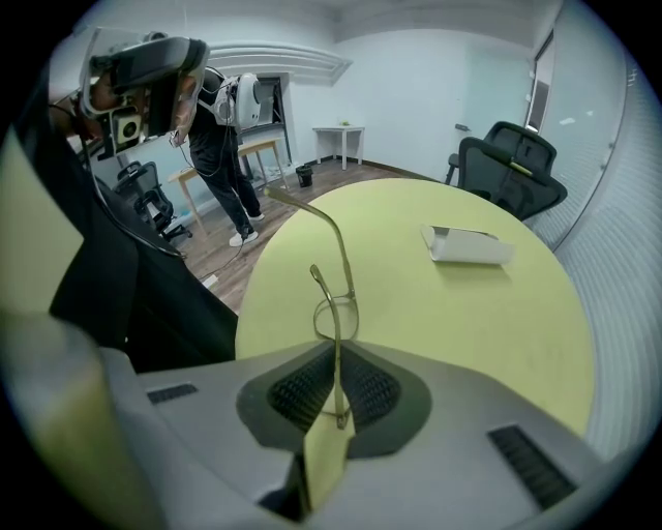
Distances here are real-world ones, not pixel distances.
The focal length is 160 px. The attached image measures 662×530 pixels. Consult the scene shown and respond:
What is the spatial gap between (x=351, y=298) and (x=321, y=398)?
127mm

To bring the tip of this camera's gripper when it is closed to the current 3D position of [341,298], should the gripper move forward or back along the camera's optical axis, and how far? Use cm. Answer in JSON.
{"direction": "forward", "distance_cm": 9.5}

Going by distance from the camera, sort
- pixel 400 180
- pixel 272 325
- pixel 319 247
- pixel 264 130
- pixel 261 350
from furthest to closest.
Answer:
pixel 264 130
pixel 400 180
pixel 319 247
pixel 272 325
pixel 261 350

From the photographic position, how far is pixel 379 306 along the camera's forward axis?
190 mm

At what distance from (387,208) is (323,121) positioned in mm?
3401

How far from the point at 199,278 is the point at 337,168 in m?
2.842

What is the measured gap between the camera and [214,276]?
43.81 inches

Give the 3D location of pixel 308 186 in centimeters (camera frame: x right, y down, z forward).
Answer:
(-37.6, -114.2, 217.9)

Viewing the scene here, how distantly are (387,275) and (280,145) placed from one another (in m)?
3.324

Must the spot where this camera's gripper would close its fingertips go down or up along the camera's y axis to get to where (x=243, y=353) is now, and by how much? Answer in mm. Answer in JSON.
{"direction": "down", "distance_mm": 56}

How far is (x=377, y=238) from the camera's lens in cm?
27.5

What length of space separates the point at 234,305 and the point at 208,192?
7.064 ft

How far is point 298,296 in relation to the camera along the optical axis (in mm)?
207

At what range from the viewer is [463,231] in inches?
7.20

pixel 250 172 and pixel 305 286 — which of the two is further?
pixel 250 172

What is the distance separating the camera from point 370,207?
0.347 metres

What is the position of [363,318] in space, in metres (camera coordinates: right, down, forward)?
(0.036, 0.067, 0.182)

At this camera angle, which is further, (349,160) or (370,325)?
(349,160)

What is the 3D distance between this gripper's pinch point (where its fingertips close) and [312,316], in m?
0.084

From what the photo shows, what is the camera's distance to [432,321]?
17.0cm

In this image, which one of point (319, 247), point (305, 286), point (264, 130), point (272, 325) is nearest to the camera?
point (272, 325)

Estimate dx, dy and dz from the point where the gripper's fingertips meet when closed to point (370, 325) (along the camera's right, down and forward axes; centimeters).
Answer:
(5.1, 2.1, 6.9)

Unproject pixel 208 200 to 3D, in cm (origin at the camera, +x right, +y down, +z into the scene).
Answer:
(-201.2, -100.9, 200.5)

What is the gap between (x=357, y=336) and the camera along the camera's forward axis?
0.168 m

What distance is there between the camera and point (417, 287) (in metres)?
0.204

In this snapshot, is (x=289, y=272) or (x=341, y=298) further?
(x=289, y=272)

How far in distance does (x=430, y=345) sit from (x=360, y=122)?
137.93 inches
